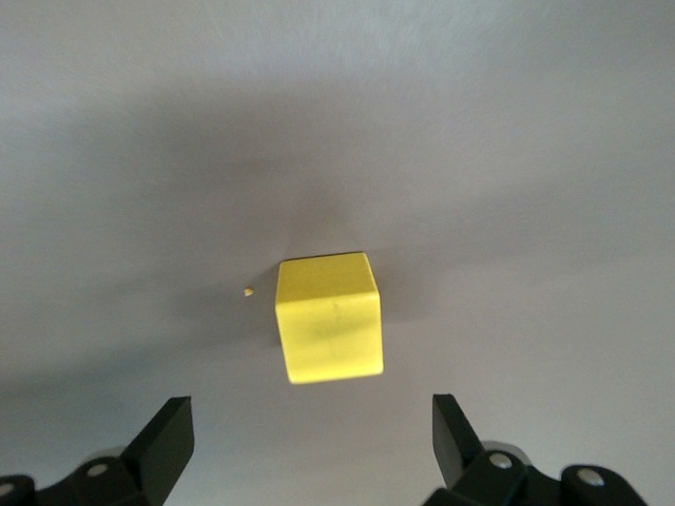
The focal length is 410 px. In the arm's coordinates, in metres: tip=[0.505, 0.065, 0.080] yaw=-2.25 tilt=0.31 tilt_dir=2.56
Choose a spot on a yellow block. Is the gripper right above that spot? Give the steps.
Yellow block: at (329, 320)
Spot straight below the gripper: (314, 351)
Gap right in the picture ~ 0.007 m
Gap up in the picture ~ 0.016 m
Picture right, in the arm's axes = (cos(yaw), sin(yaw)) = (cos(-2.25), sin(-2.25)) = (-0.628, -0.778)
Picture up, in the arm's axes = (-sin(yaw), cos(yaw)) = (0.778, -0.628)
Move = gap right * picture right + gap up * picture up = 0.007 * (-0.628, -0.778) + 0.016 * (0.778, -0.628) = (0.008, -0.015) m
Goal = tip + move = (0.505, 0.065) + (0.008, -0.015) = (0.513, 0.050) m
Distance to move = sqrt(0.008**2 + (-0.015)**2) = 0.017 m
Lined up (within 0.02 m)? 0.017 < 0.02, so yes
